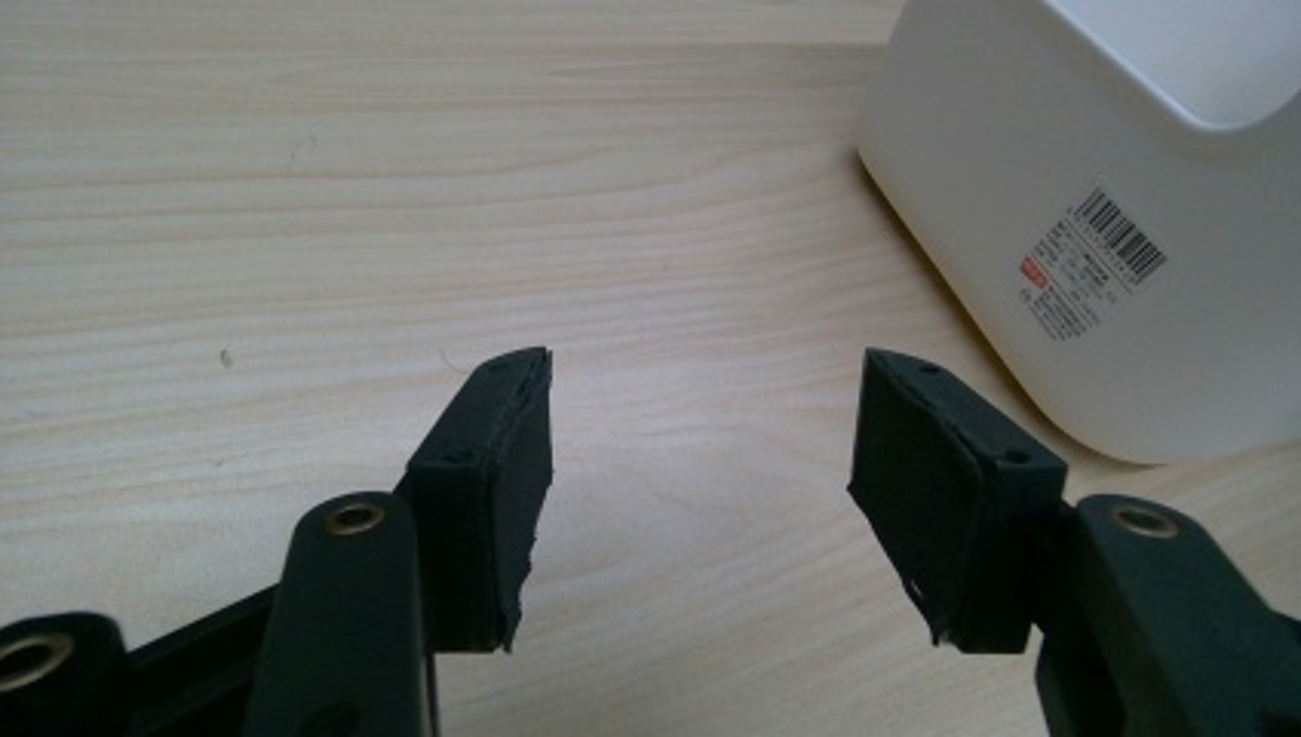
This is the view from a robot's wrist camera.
- grip width for the sticker: 3.4 cm
- the sticker camera distance: 16.5 cm
